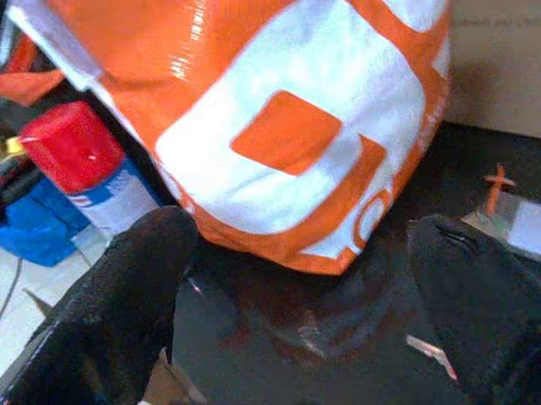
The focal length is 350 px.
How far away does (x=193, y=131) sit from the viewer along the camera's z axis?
0.218 metres

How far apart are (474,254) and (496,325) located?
0.015 meters

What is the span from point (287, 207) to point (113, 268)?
0.197m

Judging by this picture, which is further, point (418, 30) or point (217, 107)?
point (418, 30)

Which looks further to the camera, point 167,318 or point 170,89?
point 170,89

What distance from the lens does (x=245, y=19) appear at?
182 mm

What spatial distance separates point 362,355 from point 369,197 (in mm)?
131

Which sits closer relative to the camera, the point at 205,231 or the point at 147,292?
the point at 147,292

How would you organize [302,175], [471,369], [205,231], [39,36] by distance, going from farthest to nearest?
1. [205,231]
2. [302,175]
3. [39,36]
4. [471,369]

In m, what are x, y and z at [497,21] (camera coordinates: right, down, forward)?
(0.205, -0.166, 0.315)

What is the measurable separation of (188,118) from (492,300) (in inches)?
7.40

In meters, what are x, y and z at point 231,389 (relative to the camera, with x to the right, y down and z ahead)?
(-0.037, 0.163, 0.297)

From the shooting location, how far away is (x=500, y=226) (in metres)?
0.297

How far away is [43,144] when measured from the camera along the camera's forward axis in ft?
0.832

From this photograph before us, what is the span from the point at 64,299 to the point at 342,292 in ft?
0.927

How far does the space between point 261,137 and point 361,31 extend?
9.6cm

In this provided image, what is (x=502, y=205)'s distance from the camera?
310 millimetres

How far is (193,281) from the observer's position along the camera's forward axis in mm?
375

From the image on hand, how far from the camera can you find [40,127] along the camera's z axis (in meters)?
0.259

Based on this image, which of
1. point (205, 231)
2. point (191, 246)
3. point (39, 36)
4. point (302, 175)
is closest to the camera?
point (191, 246)

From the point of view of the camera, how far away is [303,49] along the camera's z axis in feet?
0.674

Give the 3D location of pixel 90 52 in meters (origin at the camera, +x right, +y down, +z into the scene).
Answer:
(-0.106, -0.087, 0.198)

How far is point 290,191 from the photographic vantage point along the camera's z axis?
0.820 feet
